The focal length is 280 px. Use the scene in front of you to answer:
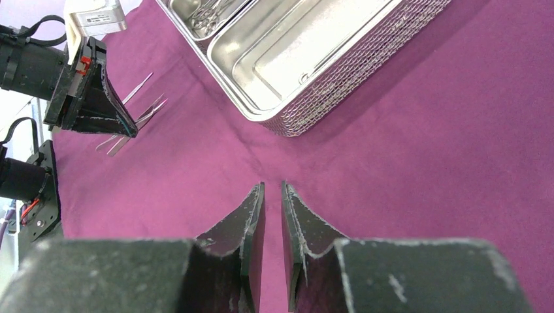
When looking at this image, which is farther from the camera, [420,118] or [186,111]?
[186,111]

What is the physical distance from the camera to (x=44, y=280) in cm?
3.1

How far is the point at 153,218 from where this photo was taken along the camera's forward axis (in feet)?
1.16

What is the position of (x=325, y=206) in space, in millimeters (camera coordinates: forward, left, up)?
(264, -46, -46)

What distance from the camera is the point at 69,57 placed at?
0.921ft

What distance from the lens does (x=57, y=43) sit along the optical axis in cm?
29.8

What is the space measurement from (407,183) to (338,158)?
67 mm

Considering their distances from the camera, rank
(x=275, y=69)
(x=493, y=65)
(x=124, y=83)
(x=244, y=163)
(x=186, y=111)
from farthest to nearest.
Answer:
(x=124, y=83) > (x=186, y=111) > (x=275, y=69) > (x=244, y=163) > (x=493, y=65)

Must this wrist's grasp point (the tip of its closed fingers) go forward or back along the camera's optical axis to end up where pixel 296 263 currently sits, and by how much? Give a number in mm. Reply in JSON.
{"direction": "back", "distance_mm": 86}

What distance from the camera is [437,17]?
0.28 meters

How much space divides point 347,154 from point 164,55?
0.38 m

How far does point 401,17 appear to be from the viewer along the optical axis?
0.25 metres

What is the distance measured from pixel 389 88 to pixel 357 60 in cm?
4.8

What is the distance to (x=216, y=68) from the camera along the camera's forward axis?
12.64 inches

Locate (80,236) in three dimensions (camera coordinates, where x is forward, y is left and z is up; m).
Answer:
(0.402, 0.280, -0.114)

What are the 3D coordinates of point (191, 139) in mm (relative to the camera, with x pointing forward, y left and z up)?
(377, 113, 24)

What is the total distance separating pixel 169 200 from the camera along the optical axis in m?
0.35

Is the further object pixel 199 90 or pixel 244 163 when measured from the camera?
pixel 199 90

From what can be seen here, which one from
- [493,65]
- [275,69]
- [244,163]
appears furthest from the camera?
[275,69]

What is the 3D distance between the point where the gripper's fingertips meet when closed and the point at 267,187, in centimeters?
15.0

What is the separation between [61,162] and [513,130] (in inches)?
25.12

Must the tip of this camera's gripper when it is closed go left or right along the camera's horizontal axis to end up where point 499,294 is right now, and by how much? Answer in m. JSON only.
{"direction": "right", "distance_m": 0.025}

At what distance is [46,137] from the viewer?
0.56 m

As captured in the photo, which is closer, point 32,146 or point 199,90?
point 199,90

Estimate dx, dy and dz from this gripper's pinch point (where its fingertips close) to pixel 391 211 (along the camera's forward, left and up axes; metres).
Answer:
(0.088, -0.099, -0.029)

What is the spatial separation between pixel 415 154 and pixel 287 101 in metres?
0.12

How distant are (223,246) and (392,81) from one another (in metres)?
0.27
